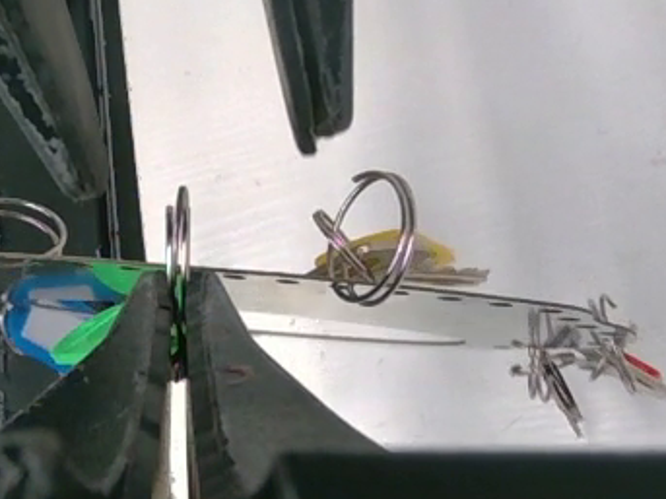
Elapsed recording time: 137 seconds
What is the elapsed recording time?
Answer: The elapsed recording time is 137 seconds.
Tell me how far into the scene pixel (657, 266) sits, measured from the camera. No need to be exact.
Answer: 34 cm.
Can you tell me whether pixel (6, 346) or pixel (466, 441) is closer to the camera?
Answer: Pixel (466, 441).
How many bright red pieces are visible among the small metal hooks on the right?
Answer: One
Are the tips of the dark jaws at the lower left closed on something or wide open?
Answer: Closed on something
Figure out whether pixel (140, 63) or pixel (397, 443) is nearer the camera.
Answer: Pixel (397, 443).
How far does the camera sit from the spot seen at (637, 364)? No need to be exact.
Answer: 33 cm.
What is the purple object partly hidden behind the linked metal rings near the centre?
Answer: It is yellow, not purple
